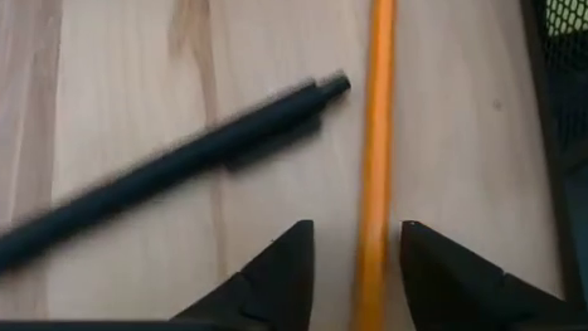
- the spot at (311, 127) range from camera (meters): 0.114
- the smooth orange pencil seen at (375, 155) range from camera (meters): 0.107
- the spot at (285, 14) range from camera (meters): 0.126
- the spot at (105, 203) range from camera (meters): 0.109
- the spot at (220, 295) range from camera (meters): 0.067
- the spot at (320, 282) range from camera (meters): 0.105
